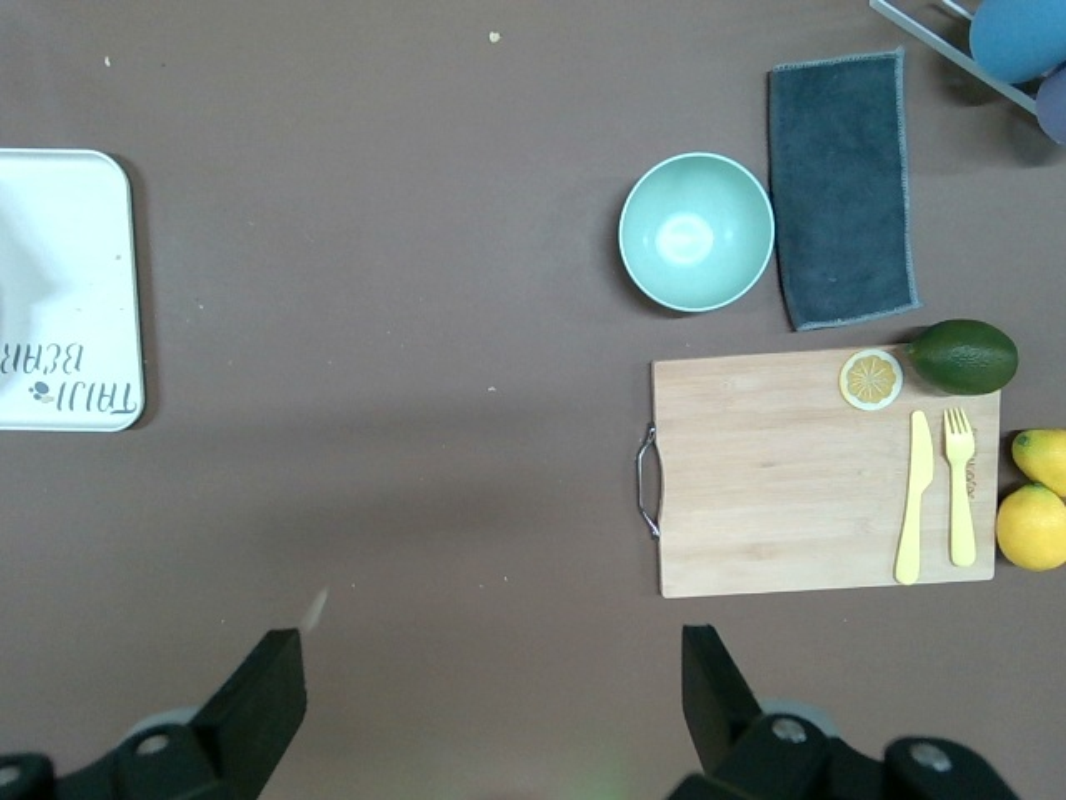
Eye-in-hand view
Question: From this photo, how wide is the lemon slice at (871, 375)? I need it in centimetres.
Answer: 5.8 centimetres.

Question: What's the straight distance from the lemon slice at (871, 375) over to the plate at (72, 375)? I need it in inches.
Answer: 30.3 inches.

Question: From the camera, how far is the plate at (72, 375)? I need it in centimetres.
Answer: 62.3 centimetres.

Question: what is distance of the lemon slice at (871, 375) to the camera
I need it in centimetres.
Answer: 60.7 centimetres.

